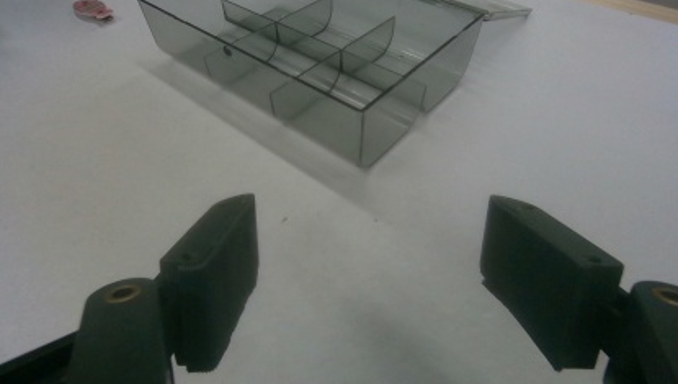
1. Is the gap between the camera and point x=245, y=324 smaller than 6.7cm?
no
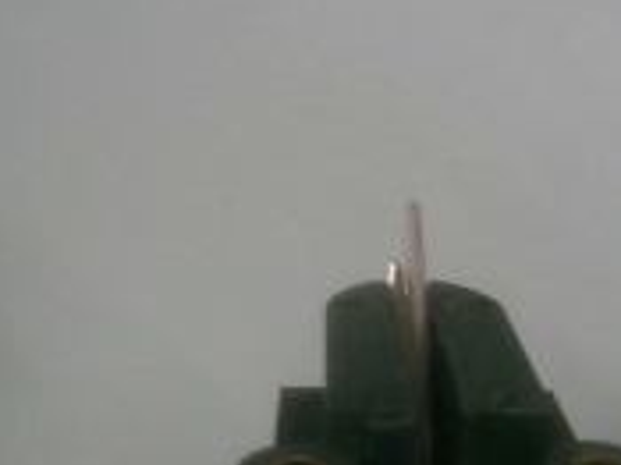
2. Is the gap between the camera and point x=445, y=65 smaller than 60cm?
yes
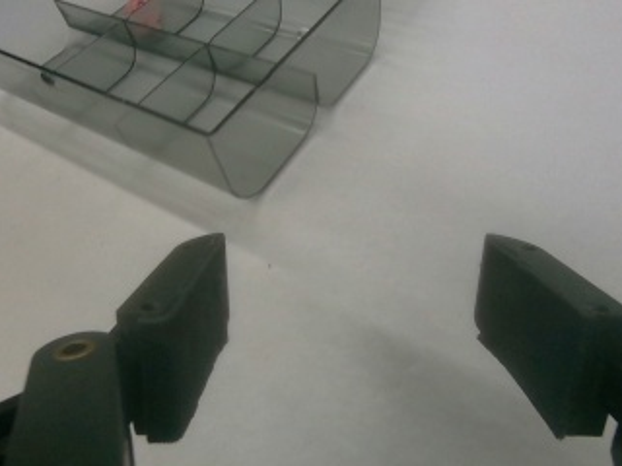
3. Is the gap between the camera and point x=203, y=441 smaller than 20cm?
yes
